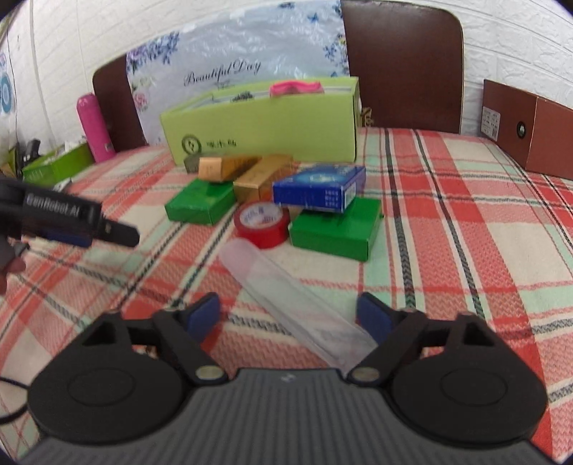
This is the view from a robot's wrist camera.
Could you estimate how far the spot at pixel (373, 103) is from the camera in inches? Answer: 16.1
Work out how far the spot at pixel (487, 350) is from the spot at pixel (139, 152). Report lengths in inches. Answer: 24.9
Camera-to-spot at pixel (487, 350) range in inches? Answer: 2.1
